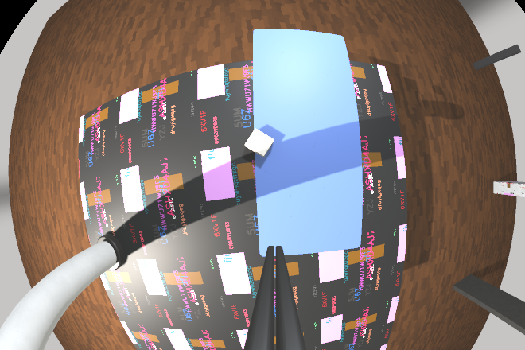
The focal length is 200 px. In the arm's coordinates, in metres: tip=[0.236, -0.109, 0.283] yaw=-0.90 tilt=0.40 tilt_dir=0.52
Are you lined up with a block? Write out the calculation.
Block: at (259, 142)
Spot straight below the gripper: (267, 207)
Error right in the image: about -0.014 m
Error up in the image: about 0.119 m
Image right, in the arm's axes = (cos(yaw), sin(yaw)) = (cos(-0.90), sin(-0.90)) = (0.622, -0.783)
Image up, in the arm's axes = (-sin(yaw), cos(yaw)) = (0.783, 0.622)
Move = error right * image right + error up * image up = -0.014 * (0.622, -0.783) + 0.119 * (0.783, 0.622) = (0.084, 0.085) m
Goal = tip + move = (0.236, -0.109) + (0.084, 0.085) = (0.320, -0.024) m
Length of the move = sqrt(0.084^2 + 0.085^2) = 0.120 m
Lined up (within 0.02 m)? 0.120 >= 0.02, so no
